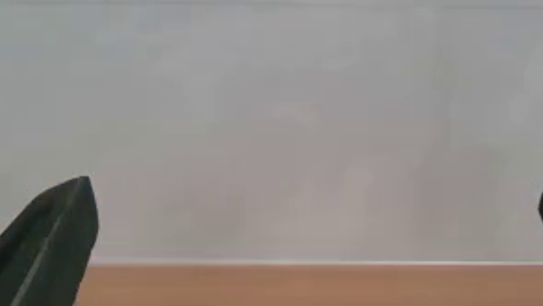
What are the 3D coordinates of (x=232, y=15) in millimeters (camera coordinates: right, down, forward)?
(-51, -182, 840)

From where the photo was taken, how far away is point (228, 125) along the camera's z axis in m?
0.891

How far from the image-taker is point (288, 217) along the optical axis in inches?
37.35

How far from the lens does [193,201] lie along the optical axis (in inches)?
36.75

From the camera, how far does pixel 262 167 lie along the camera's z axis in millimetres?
917

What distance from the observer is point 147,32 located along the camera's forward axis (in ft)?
2.766

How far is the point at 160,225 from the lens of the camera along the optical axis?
3.105 ft

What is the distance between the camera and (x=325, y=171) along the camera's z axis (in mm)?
923

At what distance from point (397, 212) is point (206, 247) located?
12.18 inches

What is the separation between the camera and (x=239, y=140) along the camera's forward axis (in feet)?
2.952

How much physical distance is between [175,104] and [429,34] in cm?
36.9

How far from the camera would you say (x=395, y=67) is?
87.1 cm

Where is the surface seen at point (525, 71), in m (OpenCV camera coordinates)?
(0.367, -0.116, 0.882)

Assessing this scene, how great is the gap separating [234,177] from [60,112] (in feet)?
0.873

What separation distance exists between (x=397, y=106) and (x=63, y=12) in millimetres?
478

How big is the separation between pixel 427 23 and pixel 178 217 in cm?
46.3

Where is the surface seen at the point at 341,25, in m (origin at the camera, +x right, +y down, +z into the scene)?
(0.097, -0.173, 0.849)

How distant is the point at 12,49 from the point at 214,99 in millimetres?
281
